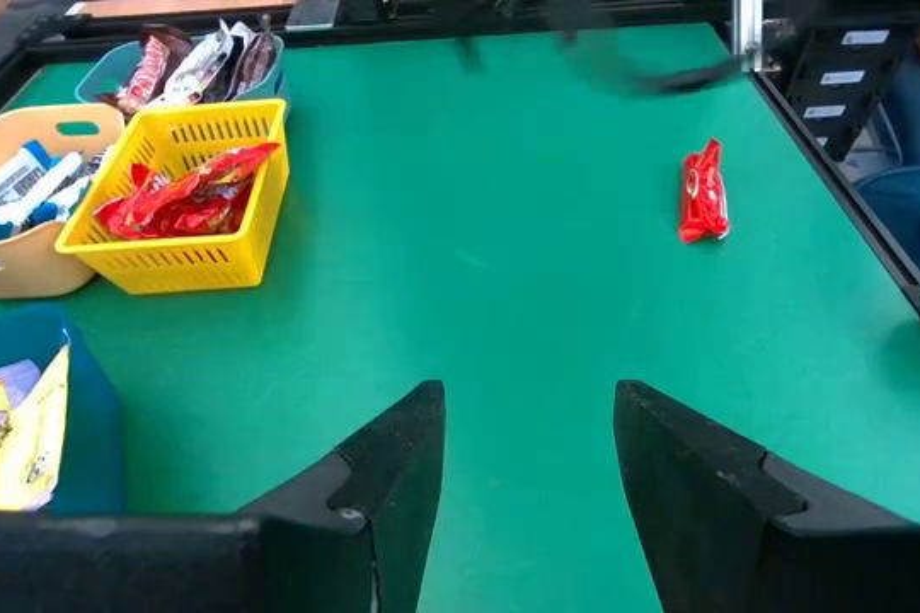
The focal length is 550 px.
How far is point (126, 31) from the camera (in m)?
0.613
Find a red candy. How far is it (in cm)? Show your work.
Pixel: (706, 222)
Endpoints: (682, 193), (722, 188)
Span in pixels = sqrt((722 - 682)**2 + (193 - 188)**2) = 40 px
Actual span ~ 2.7 cm
Depth = focal length * actual span / span in pixels = 550 * 2.7 / 40 = 37.1 cm
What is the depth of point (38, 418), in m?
0.233
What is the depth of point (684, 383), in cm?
30.3
